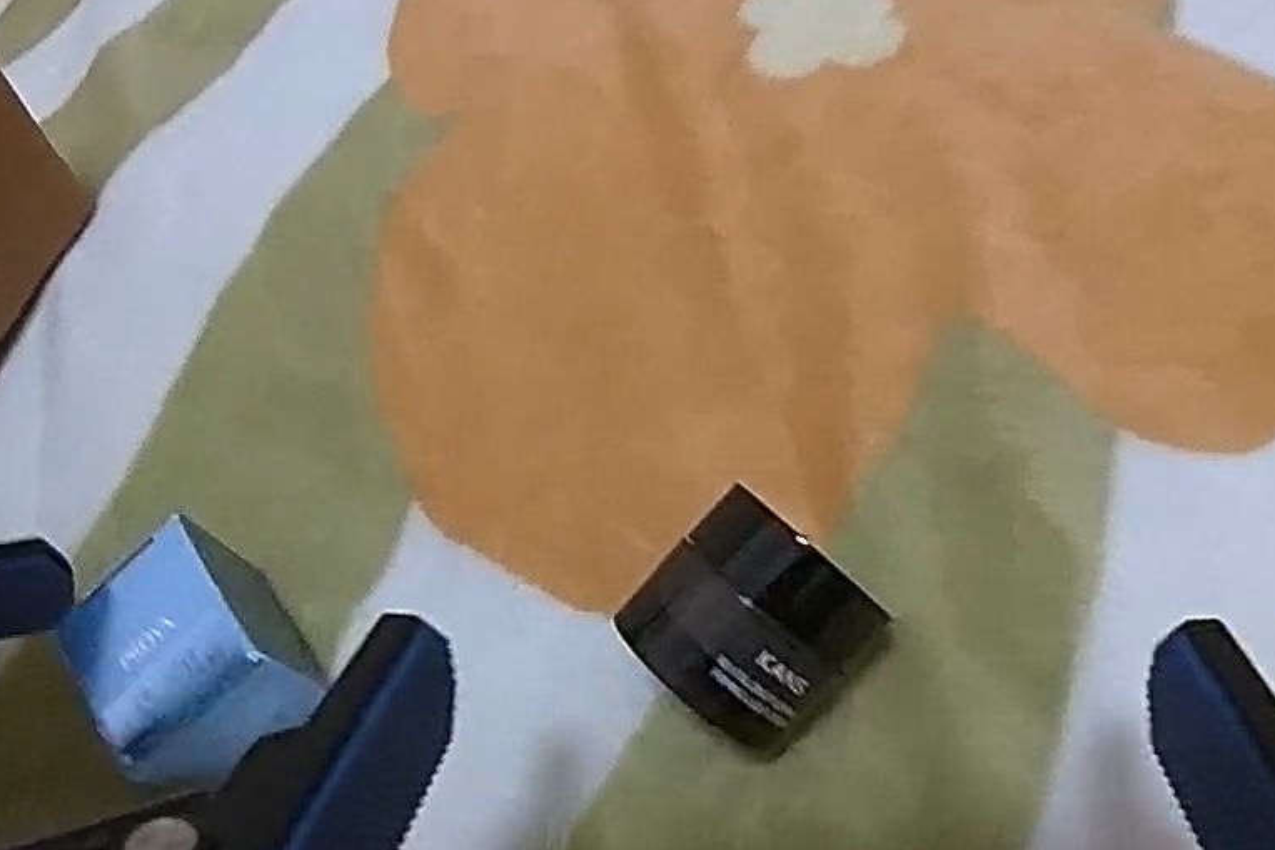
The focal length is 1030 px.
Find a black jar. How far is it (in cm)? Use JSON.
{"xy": [761, 627], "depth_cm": 15.2}
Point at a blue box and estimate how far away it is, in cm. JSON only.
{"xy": [177, 660], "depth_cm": 14.8}
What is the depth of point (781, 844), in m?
0.153
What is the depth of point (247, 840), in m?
0.071
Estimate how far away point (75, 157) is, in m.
0.253
